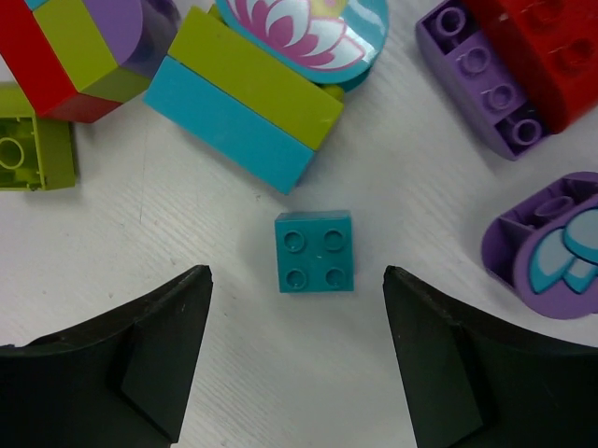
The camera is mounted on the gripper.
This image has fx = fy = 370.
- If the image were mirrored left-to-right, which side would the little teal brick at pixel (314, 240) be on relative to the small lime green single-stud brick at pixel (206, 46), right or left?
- left
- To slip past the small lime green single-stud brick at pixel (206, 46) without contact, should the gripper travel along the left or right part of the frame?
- right
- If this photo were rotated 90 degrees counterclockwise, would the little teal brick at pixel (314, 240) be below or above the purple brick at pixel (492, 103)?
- below
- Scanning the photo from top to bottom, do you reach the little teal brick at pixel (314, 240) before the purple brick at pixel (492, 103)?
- no
